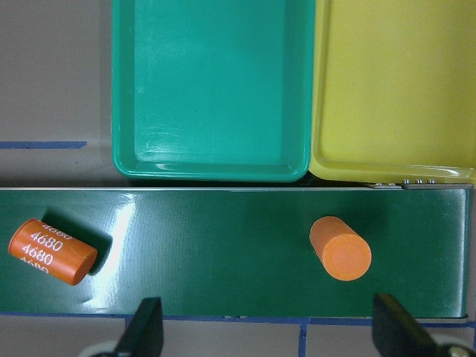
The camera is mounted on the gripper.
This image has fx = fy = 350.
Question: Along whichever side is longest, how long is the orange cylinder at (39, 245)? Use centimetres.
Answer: 9.1 cm.

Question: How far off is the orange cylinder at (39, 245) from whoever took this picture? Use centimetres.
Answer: 38.2 cm.

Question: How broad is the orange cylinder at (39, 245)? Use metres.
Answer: 0.047 m.

